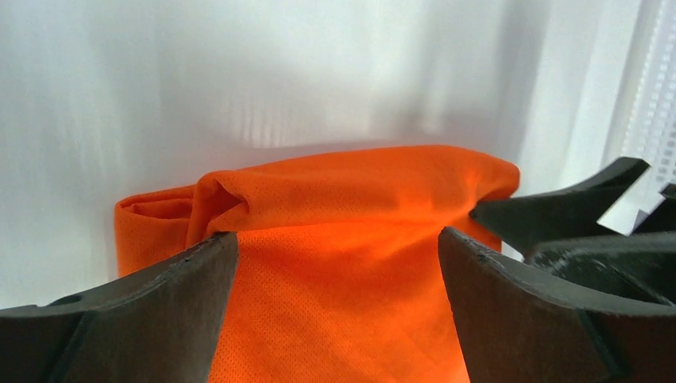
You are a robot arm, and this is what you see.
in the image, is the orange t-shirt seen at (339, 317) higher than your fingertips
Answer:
no
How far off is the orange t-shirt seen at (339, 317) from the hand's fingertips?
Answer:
56 millimetres
